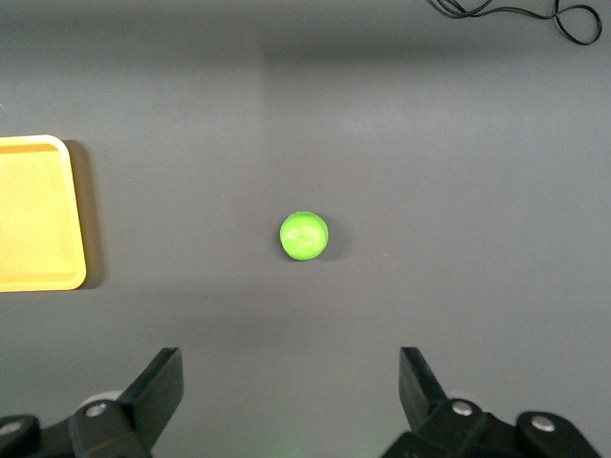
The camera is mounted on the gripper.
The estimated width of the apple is 0.078 m.
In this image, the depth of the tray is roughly 0.651 m.
